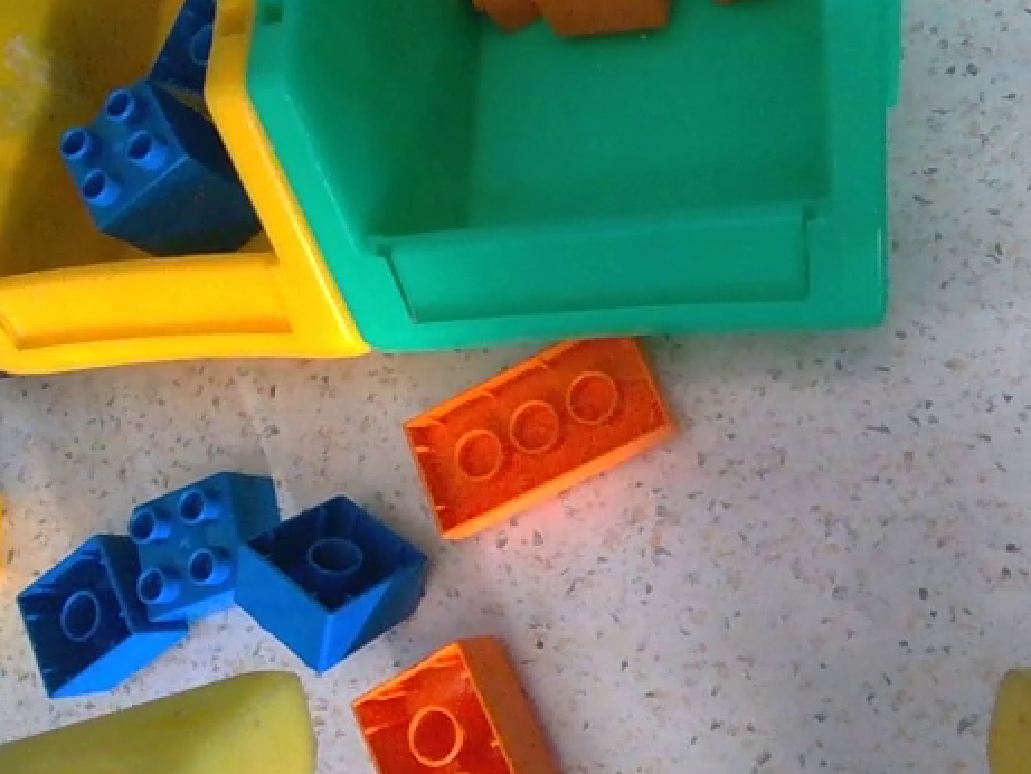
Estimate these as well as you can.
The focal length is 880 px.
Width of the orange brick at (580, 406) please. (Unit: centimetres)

3.4

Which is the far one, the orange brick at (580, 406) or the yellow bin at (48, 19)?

yellow bin

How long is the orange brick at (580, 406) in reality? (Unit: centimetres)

6.3

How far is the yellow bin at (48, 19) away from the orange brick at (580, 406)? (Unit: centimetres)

19.6

